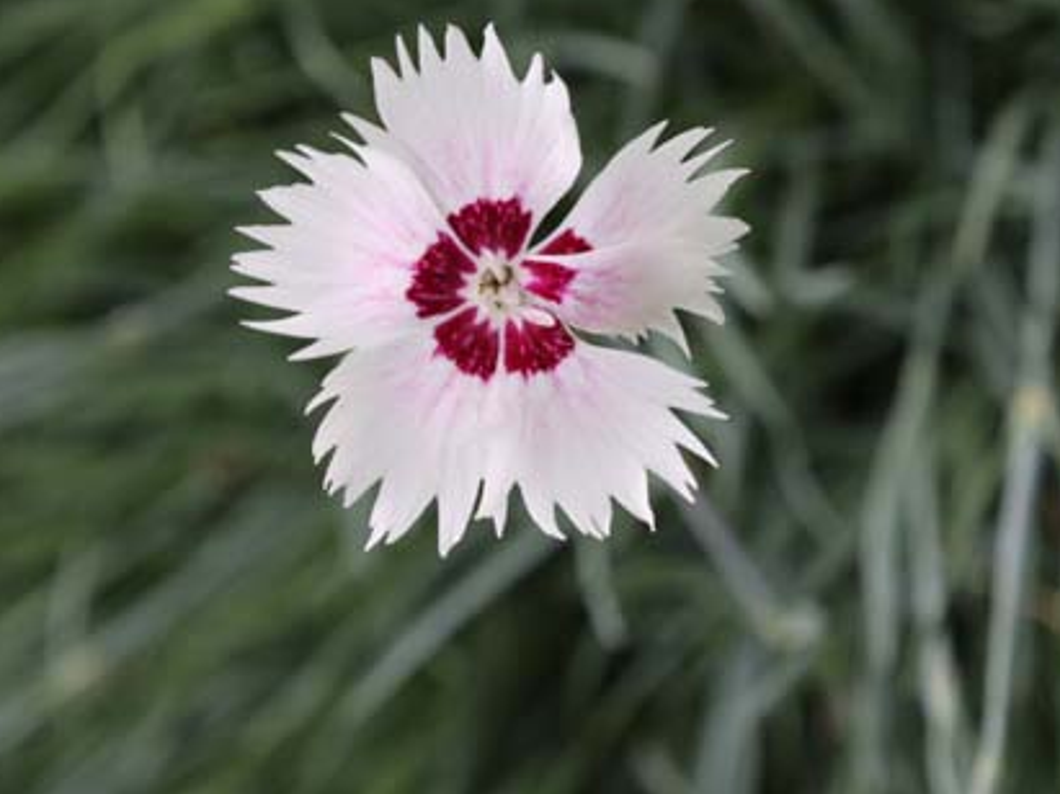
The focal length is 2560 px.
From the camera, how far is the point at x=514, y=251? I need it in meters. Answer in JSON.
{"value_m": 0.17}
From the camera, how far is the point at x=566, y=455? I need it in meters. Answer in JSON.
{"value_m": 0.16}
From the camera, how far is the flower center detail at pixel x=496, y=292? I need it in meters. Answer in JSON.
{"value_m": 0.17}
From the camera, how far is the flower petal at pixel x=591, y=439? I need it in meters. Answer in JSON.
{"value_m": 0.16}
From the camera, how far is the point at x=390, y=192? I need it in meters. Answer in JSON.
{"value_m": 0.16}
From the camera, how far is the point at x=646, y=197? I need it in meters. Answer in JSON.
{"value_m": 0.16}
